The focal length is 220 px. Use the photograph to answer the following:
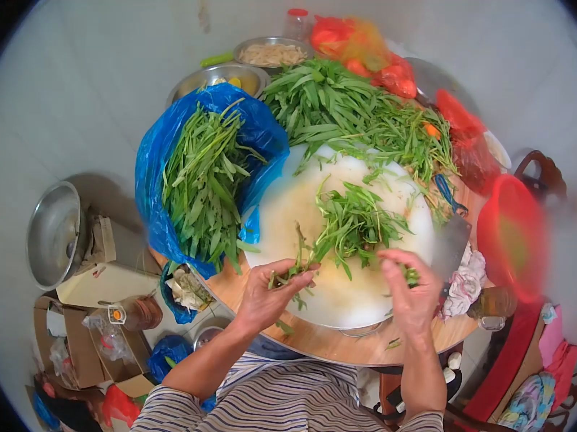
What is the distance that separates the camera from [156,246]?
349 millimetres

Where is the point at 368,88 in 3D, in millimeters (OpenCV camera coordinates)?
(202, -333, 478)

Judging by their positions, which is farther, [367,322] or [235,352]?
[367,322]

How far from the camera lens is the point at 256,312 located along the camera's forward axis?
10.91 inches

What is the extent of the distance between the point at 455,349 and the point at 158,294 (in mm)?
1503

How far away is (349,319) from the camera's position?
372mm

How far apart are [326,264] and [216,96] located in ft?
1.291

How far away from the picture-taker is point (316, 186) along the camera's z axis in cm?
47.0

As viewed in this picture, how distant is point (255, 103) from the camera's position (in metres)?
0.398

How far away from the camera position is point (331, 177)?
1.567 feet

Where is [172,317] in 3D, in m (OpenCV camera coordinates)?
(-0.663, 0.568, 1.031)

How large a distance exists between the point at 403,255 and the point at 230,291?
1.048ft

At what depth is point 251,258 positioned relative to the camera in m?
0.404

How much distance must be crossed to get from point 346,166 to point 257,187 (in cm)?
21.2

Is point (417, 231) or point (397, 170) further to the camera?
point (397, 170)

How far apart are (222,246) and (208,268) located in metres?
0.052

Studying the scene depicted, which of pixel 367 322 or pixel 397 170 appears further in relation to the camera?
pixel 397 170

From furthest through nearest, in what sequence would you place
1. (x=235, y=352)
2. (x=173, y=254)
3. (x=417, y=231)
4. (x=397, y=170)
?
(x=397, y=170) > (x=417, y=231) > (x=173, y=254) > (x=235, y=352)

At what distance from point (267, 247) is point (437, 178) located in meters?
0.491

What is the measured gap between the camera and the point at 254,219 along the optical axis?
17.23 inches

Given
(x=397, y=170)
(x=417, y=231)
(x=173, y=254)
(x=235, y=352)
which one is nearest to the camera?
(x=235, y=352)

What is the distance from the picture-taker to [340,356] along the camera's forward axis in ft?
1.210

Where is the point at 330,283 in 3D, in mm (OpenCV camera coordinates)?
(77, 126, 395)
